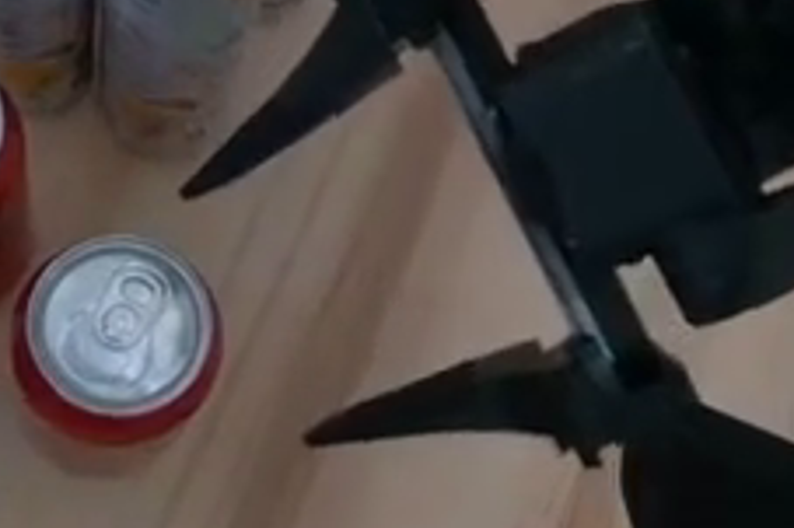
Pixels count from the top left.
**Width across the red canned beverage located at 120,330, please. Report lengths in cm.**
6.3 cm

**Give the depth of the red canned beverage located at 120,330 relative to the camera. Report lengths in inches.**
13.2 in

